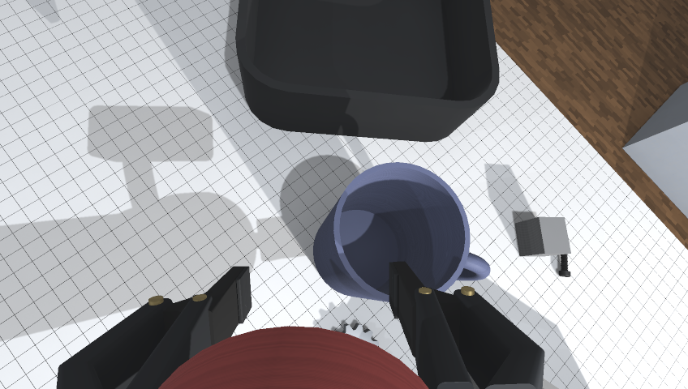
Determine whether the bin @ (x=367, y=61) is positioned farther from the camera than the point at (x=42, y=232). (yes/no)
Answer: yes
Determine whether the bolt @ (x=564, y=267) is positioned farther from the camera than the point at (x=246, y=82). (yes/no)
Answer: yes
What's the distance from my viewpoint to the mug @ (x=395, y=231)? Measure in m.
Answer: approx. 0.285 metres
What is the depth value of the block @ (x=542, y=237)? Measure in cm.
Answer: approx. 28.6 centimetres
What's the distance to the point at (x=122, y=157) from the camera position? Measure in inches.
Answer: approx. 10.7 inches
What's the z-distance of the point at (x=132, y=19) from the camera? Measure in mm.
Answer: approx. 304 millimetres
